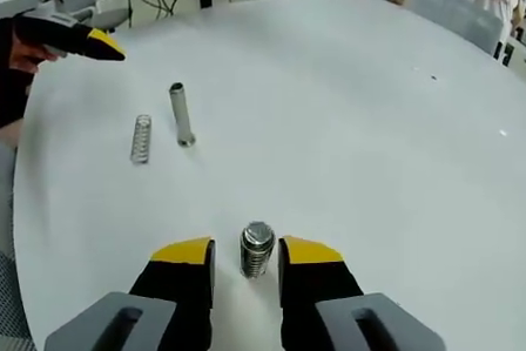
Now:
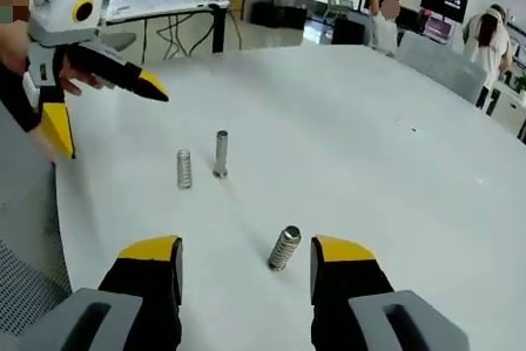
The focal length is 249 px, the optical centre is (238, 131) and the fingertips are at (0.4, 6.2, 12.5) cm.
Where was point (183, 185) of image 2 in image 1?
[138, 159]
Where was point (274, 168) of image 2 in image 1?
[257, 127]
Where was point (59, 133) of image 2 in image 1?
out of view
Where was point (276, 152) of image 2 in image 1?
[262, 107]
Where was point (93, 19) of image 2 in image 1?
out of view
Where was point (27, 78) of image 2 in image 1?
out of view
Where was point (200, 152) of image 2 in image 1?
[166, 116]
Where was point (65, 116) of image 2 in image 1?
out of view
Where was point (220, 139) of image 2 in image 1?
[174, 94]
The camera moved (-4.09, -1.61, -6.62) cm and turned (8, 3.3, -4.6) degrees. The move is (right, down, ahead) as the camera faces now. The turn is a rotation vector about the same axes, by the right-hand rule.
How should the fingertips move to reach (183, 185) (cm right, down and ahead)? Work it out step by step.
Match in image 1: (138, 159)
Lens distortion: small
Without the rotation = (138, 159) rotated by (-8, -3.3, 4.6) degrees = (115, 187)
Parallax in x = 115 - 183 = -68 px
Pixels from centre = 115 - 238 = -123 px
Depth = (focal length * move right - pixels from centre * move ahead) / parallax = (249 * (-4.09) - (-123) * (-6.62)) / (-68) = (-1018.41 - 814.26) / (-68) = -1832.67 / (-68) = 27.0 cm
Right of the camera ≈ -6.2 cm
Down from the camera ≈ 6.0 cm
From the fingertips = (right, down, depth) - fingertips = (-6.2, 6.0, 27.0) - (0.4, 6.2, 12.5) = (-6.6, -0.2, 14.5) cm
If I closed now, would that point be between the fingertips? no
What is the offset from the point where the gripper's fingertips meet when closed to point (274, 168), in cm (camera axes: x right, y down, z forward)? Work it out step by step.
Match in image 1: (257, 127)
Lens distortion: small
Without the rotation = (257, 127) rotated by (-8, -3.3, 4.6) degrees = (242, 163)
Parallax in x = 242 - 274 = -32 px
Pixels from centre = 242 - 238 = 4 px
Depth = (focal length * move right - pixels from centre * move ahead) / parallax = (249 * (-4.09) - 4 * (-6.62)) / (-32) = (-1018.41 - (-26.48)) / (-32) = -991.93 / (-32) = 31.0 cm
Right of the camera = (x - centre x) * depth / focal length = (274 - 238) * 31.0 / 249 = 4.5 cm
Down from the camera = (y - centre y) * depth / focal length = (168 - 131) * 31.0 / 249 = 4.6 cm
From the fingertips = (right, down, depth) - fingertips = (4.5, 4.6, 31.0) - (0.4, 6.2, 12.5) = (4.1, -1.6, 18.5) cm
If I closed now, would that point be between the fingertips? no
